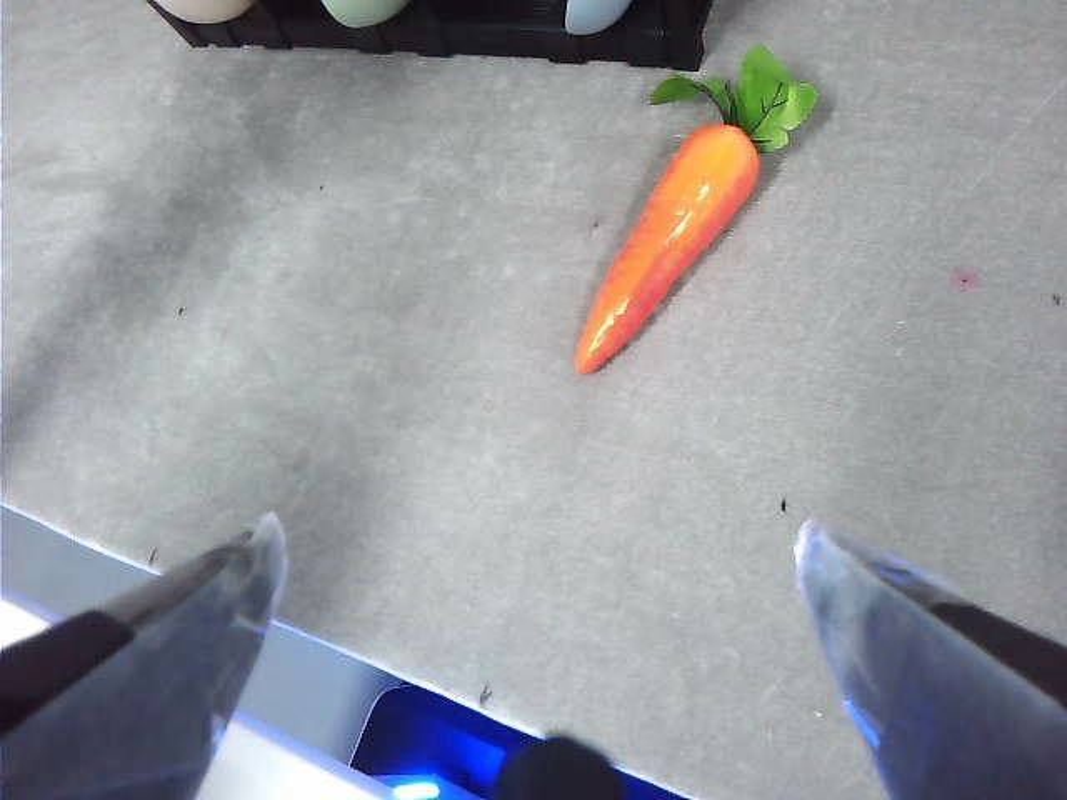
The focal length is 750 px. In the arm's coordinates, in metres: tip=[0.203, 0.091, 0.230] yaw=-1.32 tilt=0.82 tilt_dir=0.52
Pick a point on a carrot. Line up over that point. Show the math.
Carrot: pixel (669, 240)
Spot straight below the gripper: (682, 653)
Gap right in the picture ≈ 0.011 m
Gap up in the picture ≈ 0.187 m
Picture right, in the arm's axes = (cos(yaw), sin(yaw)) = (cos(-1.32), sin(-1.32)) = (0.248, -0.969)
Picture up, in the arm's axes = (-sin(yaw), cos(yaw)) = (0.969, 0.248)
Move = gap right · picture right + gap up · picture up = 0.011 · (0.248, -0.969) + 0.187 · (0.969, 0.248) = (0.184, 0.036) m
Goal = tip + move = (0.203, 0.091) + (0.184, 0.036) = (0.387, 0.127) m
Length of the move = √(0.184² + 0.036²) = 0.187 m
Lined up already (within 0.02 m)? 0.187 ≥ 0.02, so no
